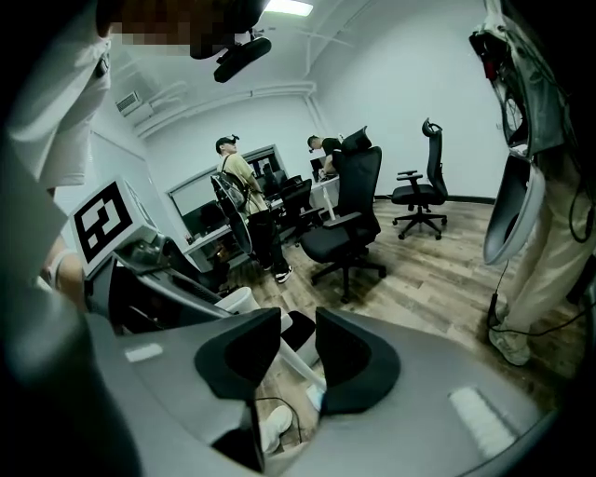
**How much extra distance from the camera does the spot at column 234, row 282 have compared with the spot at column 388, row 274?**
95 cm

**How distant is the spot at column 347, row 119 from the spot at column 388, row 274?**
299 cm

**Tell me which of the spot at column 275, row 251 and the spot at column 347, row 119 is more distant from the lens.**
the spot at column 347, row 119

